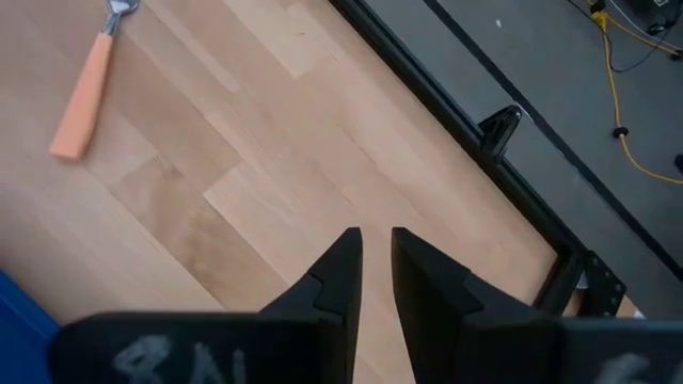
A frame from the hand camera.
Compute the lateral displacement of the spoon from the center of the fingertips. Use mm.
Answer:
209 millimeters left
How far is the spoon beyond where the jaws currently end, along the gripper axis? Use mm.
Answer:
151 millimeters
